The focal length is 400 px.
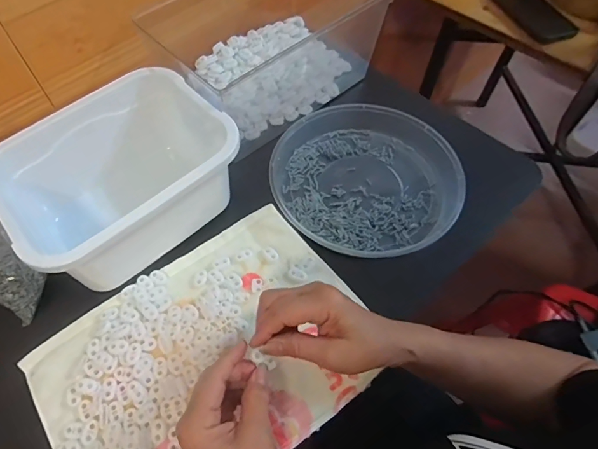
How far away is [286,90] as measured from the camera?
61.8 centimetres

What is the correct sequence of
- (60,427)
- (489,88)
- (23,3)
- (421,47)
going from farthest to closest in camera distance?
(489,88)
(421,47)
(23,3)
(60,427)

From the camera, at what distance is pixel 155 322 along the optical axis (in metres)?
0.432

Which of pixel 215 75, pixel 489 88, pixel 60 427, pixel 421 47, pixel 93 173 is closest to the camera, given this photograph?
pixel 60 427

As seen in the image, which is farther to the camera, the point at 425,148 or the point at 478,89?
the point at 478,89

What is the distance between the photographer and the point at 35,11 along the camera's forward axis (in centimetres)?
43.8

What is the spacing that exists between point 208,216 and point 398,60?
3.396 feet

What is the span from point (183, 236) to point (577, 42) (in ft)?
2.433

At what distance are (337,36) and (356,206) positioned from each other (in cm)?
32.7

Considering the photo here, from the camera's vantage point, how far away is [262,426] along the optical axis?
29.9 centimetres

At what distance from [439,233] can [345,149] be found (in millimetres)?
183

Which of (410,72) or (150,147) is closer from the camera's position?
(150,147)

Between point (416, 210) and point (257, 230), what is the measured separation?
204 mm

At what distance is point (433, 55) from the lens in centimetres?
118.2

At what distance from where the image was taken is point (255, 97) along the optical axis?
602 mm

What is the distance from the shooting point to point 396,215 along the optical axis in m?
0.524

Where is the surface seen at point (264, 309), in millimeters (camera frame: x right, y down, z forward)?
(-31, 74, 350)

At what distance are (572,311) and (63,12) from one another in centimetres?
92.0

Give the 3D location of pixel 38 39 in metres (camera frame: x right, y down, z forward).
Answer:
(-0.317, -0.225, 0.461)

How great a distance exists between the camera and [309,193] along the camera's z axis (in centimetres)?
53.8

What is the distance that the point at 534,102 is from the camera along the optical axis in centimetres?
147.4

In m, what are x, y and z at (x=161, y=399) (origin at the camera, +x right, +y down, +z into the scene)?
(-0.138, 0.176, 0.393)

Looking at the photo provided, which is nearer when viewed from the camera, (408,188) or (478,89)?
(408,188)
